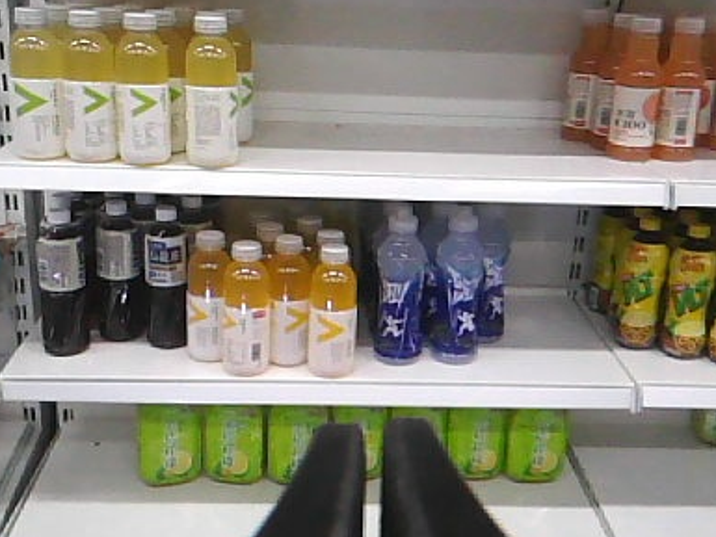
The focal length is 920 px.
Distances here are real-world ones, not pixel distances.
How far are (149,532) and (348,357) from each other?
40.1cm

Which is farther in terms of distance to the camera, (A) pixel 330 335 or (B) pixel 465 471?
(B) pixel 465 471

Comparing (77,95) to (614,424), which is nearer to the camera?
(77,95)

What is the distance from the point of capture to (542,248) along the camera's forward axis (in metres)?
1.578

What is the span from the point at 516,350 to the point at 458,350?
10.6cm

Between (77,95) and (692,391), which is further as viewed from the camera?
(692,391)

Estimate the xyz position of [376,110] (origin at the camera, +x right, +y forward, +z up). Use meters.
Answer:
(0.029, 1.470, 0.254)

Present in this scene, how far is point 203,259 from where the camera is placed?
1.277 m

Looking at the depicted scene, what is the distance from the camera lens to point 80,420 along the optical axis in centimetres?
157.5

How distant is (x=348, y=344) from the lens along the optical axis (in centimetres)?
129.1

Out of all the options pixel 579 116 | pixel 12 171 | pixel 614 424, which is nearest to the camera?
pixel 12 171

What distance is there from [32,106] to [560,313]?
2.884 ft

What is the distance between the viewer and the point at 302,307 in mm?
1272

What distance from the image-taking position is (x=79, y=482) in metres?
1.477

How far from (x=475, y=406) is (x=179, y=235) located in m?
0.486

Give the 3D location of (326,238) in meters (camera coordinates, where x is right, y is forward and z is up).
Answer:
(-0.046, 1.294, 0.042)

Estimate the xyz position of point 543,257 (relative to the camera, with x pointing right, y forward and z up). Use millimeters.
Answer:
(320, 1586, 20)

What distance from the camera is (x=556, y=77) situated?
4.856ft

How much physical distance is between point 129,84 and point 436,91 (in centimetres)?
52.8

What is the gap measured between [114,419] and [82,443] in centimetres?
6.5

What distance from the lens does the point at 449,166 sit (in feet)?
4.144

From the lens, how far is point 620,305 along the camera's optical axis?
142.1 centimetres

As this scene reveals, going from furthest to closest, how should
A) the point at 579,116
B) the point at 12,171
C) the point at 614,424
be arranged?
1. the point at 614,424
2. the point at 579,116
3. the point at 12,171
